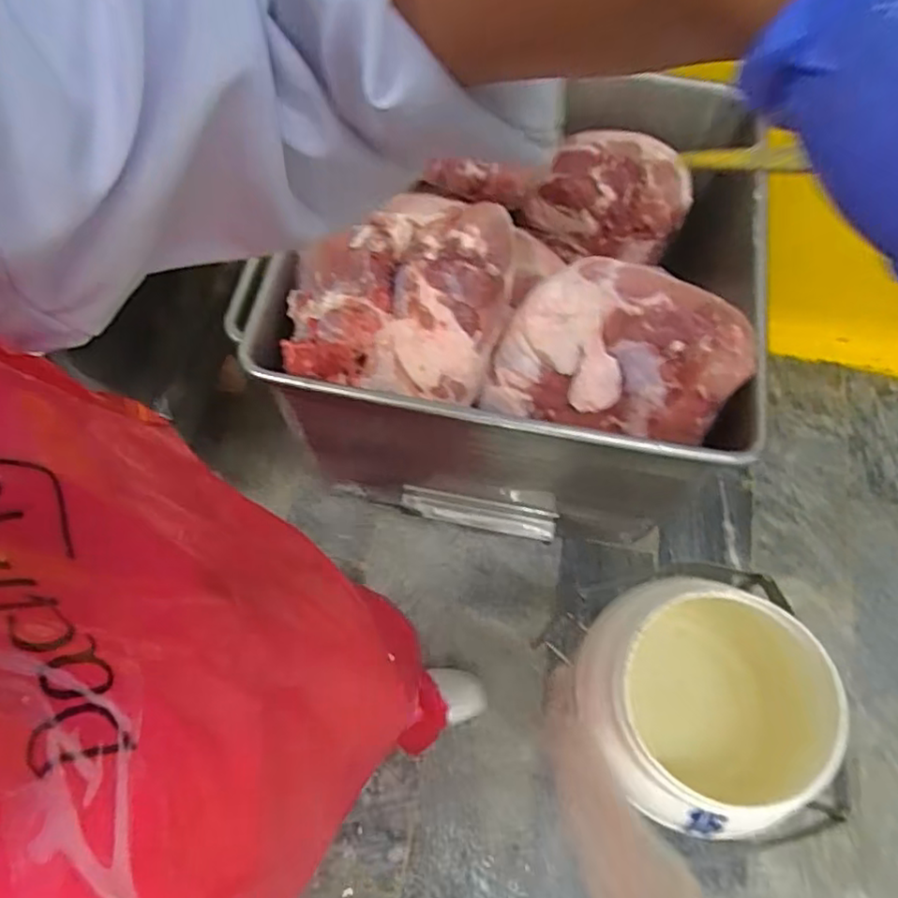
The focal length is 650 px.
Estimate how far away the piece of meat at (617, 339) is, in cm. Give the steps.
Endpoints: (507, 325), (755, 371)
True size ≈ 34.7 cm
Size in the image = √((755 - 507)² + (371 - 325)²) = 252 px
Distance = focal length × true size / size in the image = 650 × 34.7 / 252 = 89.5 cm
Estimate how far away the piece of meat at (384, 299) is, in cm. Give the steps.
Endpoints: (288, 299), (511, 299)
True size ≈ 30.4 cm
Size in the image = 511 - 288 = 223 px
Distance = focal length × true size / size in the image = 650 × 30.4 / 223 = 88.6 cm
